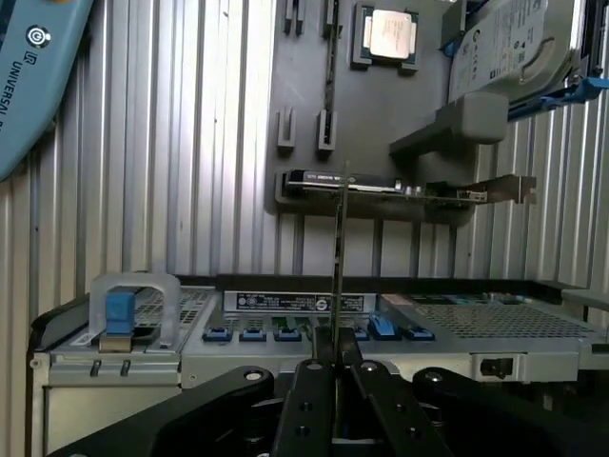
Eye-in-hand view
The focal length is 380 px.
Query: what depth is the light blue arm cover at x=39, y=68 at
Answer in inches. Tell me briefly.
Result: Looks like 11.6in.
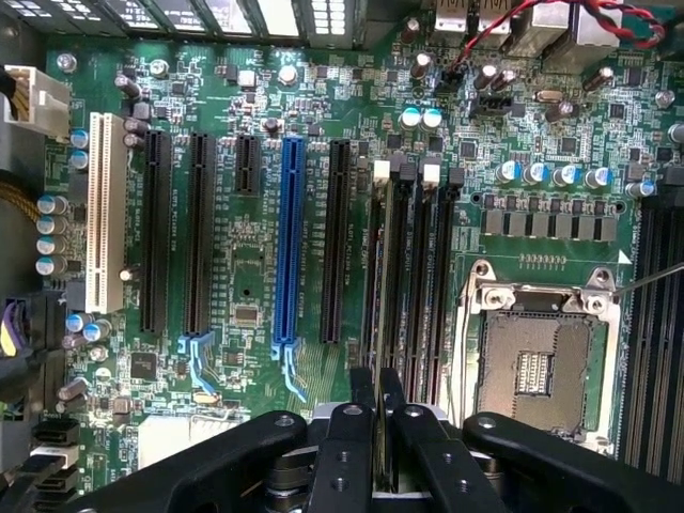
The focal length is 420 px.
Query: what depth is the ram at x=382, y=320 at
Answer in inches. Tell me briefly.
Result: Looks like 7.6in.
